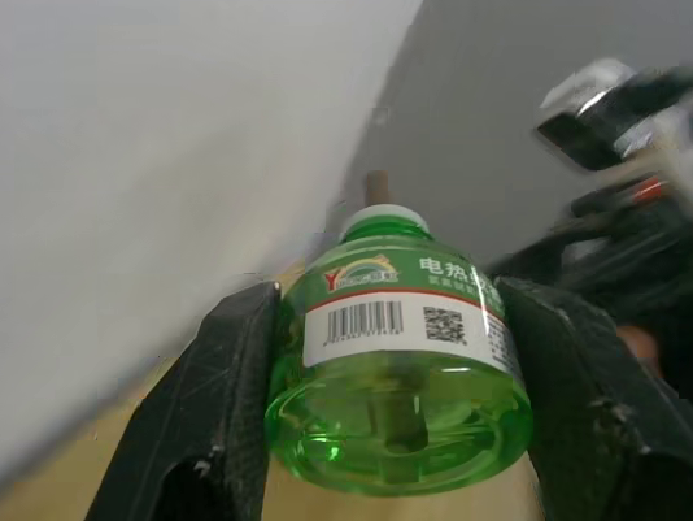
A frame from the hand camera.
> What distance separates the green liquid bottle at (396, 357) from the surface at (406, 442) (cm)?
I'd say 1.9 centimetres.
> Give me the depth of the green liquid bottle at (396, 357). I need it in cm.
Roughly 7.1 centimetres from the viewpoint.
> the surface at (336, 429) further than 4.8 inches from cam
No
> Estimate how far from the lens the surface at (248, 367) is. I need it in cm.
The depth is 7.0 centimetres.
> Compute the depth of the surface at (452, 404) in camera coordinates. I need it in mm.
The surface at (452, 404) sits about 77 millimetres away.
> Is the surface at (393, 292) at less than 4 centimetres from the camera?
No
